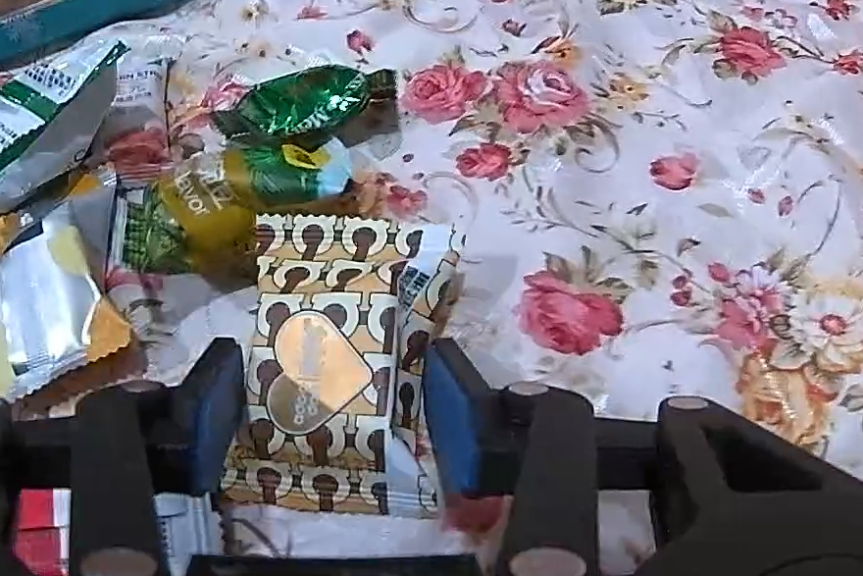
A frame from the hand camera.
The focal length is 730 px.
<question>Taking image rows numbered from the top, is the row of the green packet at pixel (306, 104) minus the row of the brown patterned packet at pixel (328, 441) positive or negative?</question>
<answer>Negative</answer>
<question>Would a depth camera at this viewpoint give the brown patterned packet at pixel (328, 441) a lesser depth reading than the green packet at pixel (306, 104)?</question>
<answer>Yes</answer>
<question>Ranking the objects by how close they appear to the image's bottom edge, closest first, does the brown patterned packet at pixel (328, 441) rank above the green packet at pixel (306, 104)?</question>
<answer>Yes</answer>
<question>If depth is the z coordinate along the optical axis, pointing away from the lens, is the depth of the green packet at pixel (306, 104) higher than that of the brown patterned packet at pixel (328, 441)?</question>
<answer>Yes</answer>
